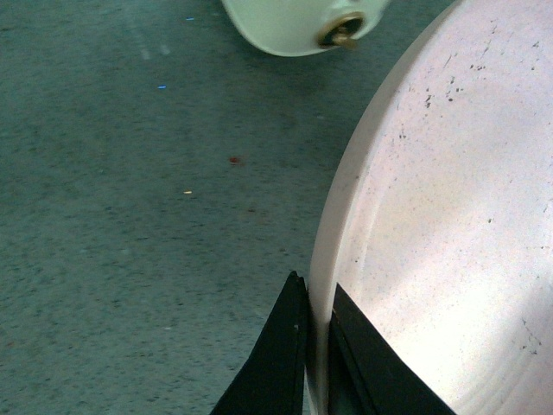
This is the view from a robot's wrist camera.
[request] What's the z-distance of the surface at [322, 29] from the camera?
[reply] 24.5 cm
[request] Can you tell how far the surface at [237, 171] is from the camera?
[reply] 28.1 cm
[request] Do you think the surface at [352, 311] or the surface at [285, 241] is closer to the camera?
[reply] the surface at [352, 311]
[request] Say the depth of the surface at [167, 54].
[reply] 28.1 cm
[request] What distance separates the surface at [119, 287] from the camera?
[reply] 25.7 cm
